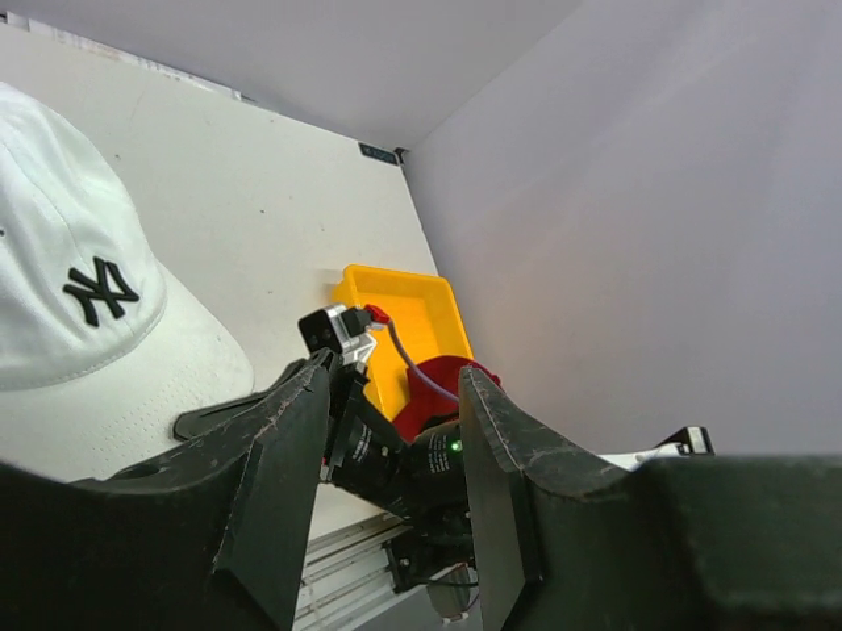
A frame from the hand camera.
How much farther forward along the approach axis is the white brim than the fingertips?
Something like 49 mm.

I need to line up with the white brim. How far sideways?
Estimate: 171 mm left.

